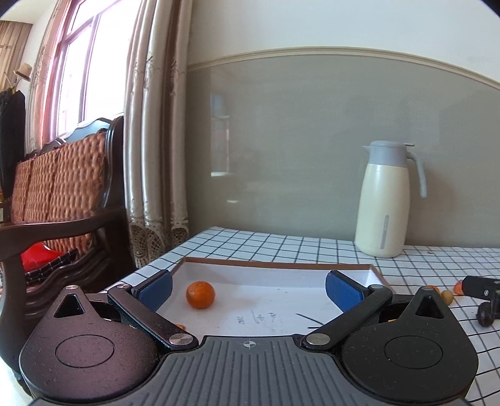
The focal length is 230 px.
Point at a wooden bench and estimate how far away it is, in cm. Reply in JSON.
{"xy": [62, 187], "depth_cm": 78.3}
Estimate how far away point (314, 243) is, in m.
0.592
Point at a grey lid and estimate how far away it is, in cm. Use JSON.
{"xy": [387, 153], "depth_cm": 44.5}
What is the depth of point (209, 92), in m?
0.678
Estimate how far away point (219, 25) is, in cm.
62.1
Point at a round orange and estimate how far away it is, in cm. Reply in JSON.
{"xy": [200, 294], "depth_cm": 30.9}
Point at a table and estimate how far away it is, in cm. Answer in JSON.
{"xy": [281, 247], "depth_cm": 57.3}
